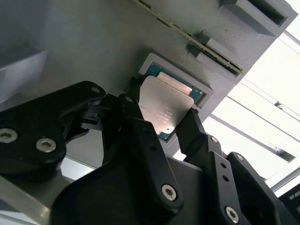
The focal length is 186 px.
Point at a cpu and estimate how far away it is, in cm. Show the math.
Position in the image: (166, 110)
Edges: (140, 86), (182, 118)
Apparent size = √((182 − 140)² + (118 − 86)²) = 53 px
Real size ≈ 4.2 cm
Depth = focal length × real size / apparent size = 186 × 4.2 / 53 = 14.7 cm
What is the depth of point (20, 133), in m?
0.06
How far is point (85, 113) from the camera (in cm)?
10.1
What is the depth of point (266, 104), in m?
0.17
